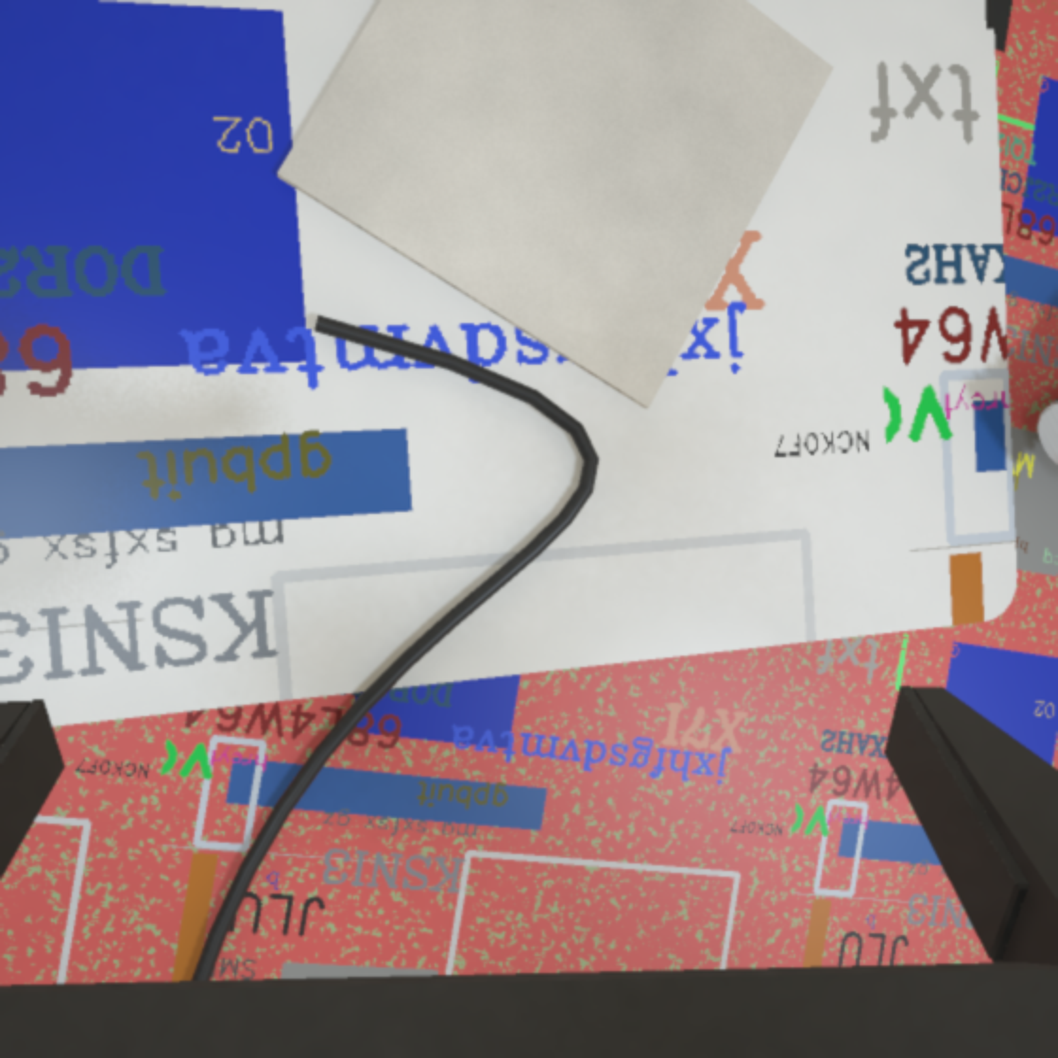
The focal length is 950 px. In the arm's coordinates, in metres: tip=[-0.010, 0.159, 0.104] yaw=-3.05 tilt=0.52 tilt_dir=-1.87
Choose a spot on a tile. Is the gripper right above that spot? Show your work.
Tile: at (563, 159)
Where the gripper would land: (381, 607)
Error right in the image ≈ 0.045 m
Error up in the image ≈ 0.108 m
Image right, in the arm's axes = (cos(yaw), sin(yaw)) = (cos(-3.05), sin(-3.05)) = (-0.996, -0.091)
Image up, in the arm's axes = (-sin(yaw), cos(yaw)) = (0.091, -0.996)
Move = error right × image right + error up × image up = 0.045 × (-0.996, -0.091) + 0.108 × (0.091, -0.996) = (-0.035, -0.112) m
New position = tip + move = (-0.010, 0.159) + (-0.035, -0.112) = (-0.045, 0.047) m
Length of the move = √((-0.035)² + (-0.112)²) = 0.117 m
Lined up (within 0.02 m)? 0.117 ≥ 0.02, so no
